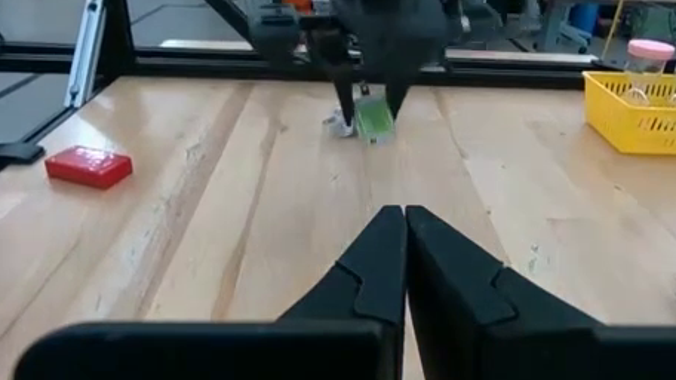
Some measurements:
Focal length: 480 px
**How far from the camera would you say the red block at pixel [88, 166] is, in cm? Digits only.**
40.1

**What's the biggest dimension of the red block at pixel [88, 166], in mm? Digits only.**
72

